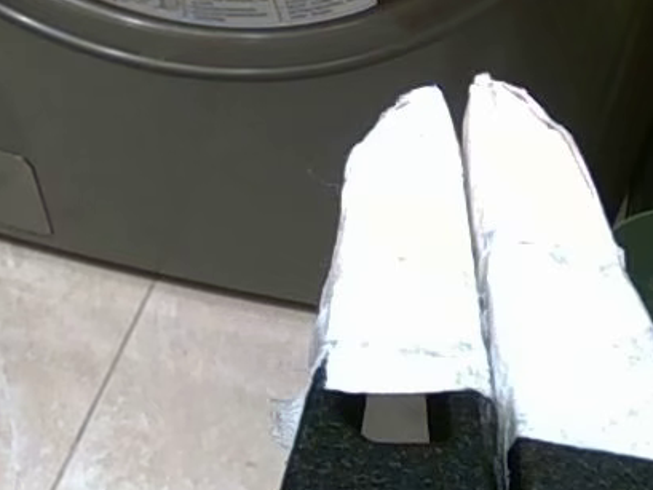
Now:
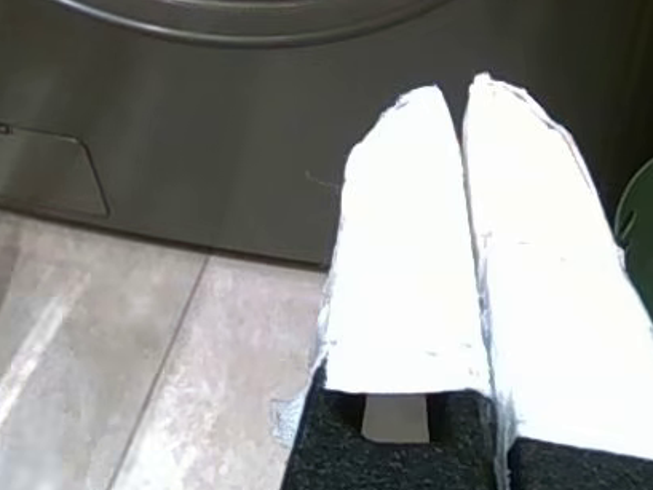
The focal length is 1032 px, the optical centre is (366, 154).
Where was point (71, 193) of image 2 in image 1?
[13, 210]
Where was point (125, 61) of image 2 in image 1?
[79, 82]
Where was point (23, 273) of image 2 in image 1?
out of view
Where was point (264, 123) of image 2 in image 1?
[220, 154]
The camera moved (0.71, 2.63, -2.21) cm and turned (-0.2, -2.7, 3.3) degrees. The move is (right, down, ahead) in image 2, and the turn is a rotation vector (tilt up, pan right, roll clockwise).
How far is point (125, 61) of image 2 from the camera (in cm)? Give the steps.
Match in image 1: (79, 82)
Lens distortion: small
Corrected for the turn = (79, 82) rotated by (0.2, 2.7, -3.3) degrees = (127, 94)
Shift in y = 94 - 61 = 33 px
Pixels from centre = 94 - 154 = -60 px
Depth = (focal length · move down - pixels from centre · move ahead) / shift = (1032 · 2.63 - (-60) · (-2.21)) / 33 = (2714.16 - 132.6) / 33 = 2581.56 / 33 = 78.2 cm
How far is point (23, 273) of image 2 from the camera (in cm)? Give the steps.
Match in image 1: out of view, so can't triangulate
Estimated depth ≈ 98.4 cm
